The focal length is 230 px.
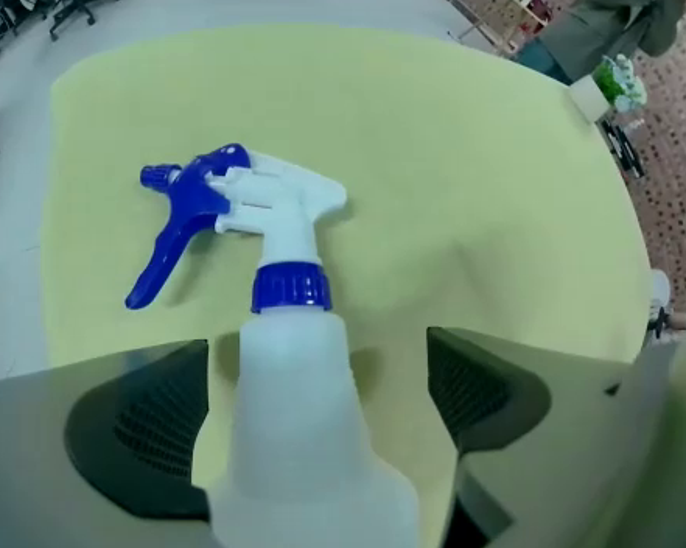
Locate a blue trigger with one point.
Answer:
(175, 234)

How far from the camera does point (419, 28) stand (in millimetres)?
1388

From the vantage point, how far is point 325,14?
42.27 inches

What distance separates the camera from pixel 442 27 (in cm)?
153.9

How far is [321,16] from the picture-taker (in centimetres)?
105.8

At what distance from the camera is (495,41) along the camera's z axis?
177.2cm

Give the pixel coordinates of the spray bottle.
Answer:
(299, 436)
